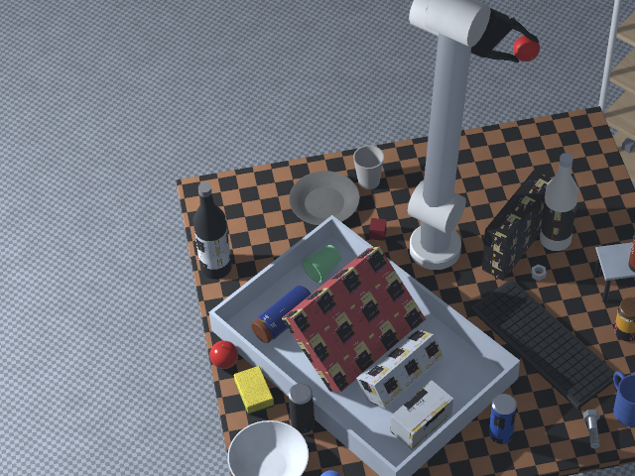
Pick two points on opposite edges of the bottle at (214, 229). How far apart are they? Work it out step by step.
True span ≈ 7.4 cm
Opposite edges: (194, 233), (226, 228)
Span in pixels = √((226 − 194)² + (233 − 228)²) = 32 px
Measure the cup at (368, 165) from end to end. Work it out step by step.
True span ≈ 10.6 cm
Opposite edges: (368, 146), (368, 188)
Span in pixels = 188 − 146 = 42 px
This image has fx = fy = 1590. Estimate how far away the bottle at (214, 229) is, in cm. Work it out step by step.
Depth = focal length × true span ÷ span in pixels = 1590 × 7.4 ÷ 32 = 367.7 cm
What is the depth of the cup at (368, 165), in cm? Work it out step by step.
Depth = focal length × true span ÷ span in pixels = 1590 × 10.6 ÷ 42 = 401.3 cm
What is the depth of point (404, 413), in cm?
349.3
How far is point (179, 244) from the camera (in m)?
4.949
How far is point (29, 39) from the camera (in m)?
5.525
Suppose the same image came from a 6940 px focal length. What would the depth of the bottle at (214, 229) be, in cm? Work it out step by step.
Depth = focal length × true span ÷ span in pixels = 6940 × 7.4 ÷ 32 = 1604.9 cm
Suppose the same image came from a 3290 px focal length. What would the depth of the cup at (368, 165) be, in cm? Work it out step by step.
Depth = focal length × true span ÷ span in pixels = 3290 × 10.6 ÷ 42 = 830.3 cm
